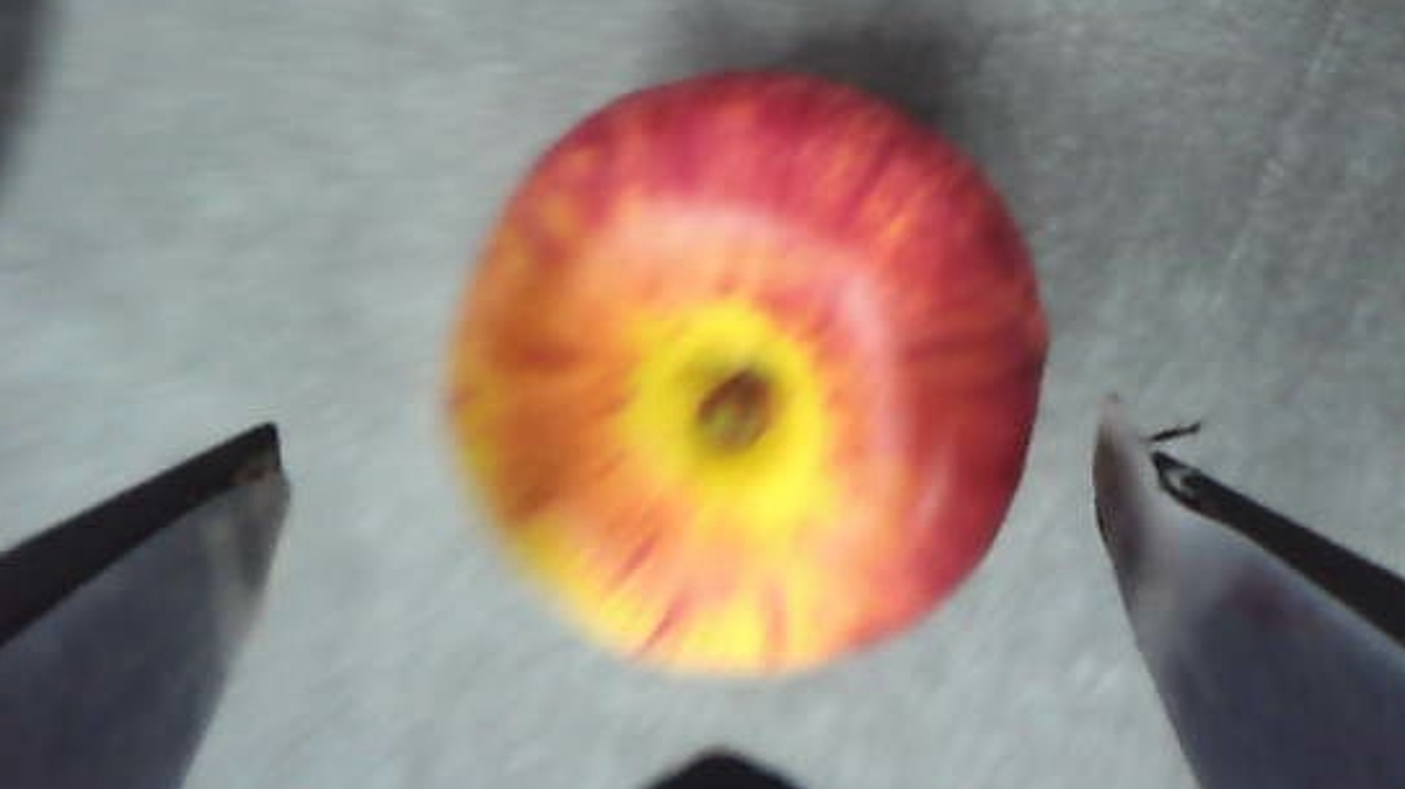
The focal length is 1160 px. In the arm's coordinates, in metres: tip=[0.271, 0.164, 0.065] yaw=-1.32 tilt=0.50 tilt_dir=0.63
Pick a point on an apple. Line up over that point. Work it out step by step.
Apple: at (749, 342)
Going straight down, the gripper lands at: (702, 459)
Offset right in the picture ≈ 0.006 m
Offset up in the picture ≈ 0.014 m
Picture right, in the arm's axes = (cos(yaw), sin(yaw)) = (cos(-1.32), sin(-1.32)) = (0.248, -0.969)
Picture up, in the arm's axes = (-sin(yaw), cos(yaw)) = (0.969, 0.248)
Move = offset right × picture right + offset up × picture up = 0.006 × (0.248, -0.969) + 0.014 × (0.969, 0.248) = (0.015, -0.002) m
New position = tip + move = (0.271, 0.164) + (0.015, -0.002) = (0.286, 0.162) m
Distance to move = √(0.015² + (-0.002)²) = 0.015 m
Lined up before the move (within 0.02 m)? 0.015 < 0.02, so yes
